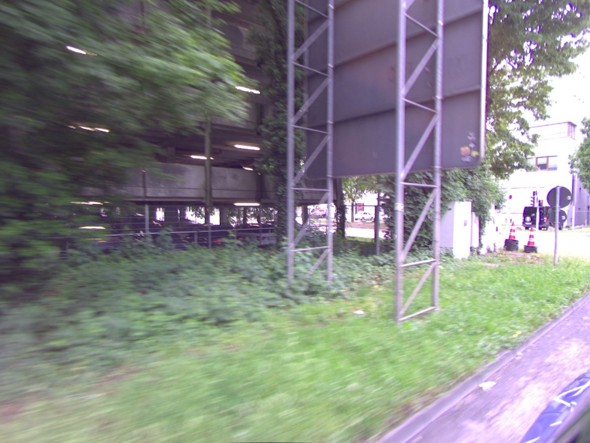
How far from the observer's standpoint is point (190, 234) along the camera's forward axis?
45.8 ft

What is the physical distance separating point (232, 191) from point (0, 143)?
1126cm

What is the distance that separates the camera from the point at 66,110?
158 inches

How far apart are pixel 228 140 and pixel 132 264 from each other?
971 centimetres

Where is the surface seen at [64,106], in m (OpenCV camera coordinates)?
(-2.55, -1.23, 3.88)

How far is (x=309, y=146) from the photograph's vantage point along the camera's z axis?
727 centimetres

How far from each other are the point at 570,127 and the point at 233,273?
54221 millimetres

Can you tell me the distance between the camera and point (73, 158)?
4.24 meters

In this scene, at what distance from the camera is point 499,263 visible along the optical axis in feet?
32.5

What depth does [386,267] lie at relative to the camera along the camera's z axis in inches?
349

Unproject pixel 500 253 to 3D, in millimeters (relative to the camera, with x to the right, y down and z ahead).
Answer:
(7019, 1053, 13046)

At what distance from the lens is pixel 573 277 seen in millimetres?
7781

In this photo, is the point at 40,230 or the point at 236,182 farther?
the point at 236,182

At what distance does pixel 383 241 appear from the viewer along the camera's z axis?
11.0m

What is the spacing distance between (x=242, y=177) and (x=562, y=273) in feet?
36.1

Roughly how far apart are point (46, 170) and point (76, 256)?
7.75 meters

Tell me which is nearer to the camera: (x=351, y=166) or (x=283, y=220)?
(x=351, y=166)

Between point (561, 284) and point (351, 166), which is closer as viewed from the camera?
point (351, 166)

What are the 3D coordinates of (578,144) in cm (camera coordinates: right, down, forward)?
(3102, -810, 4225)

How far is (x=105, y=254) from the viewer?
1222 cm

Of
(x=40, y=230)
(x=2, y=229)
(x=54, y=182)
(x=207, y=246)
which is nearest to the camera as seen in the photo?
(x=2, y=229)

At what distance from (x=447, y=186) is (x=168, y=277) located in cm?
832

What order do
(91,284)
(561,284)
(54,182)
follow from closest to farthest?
(54,182) → (561,284) → (91,284)
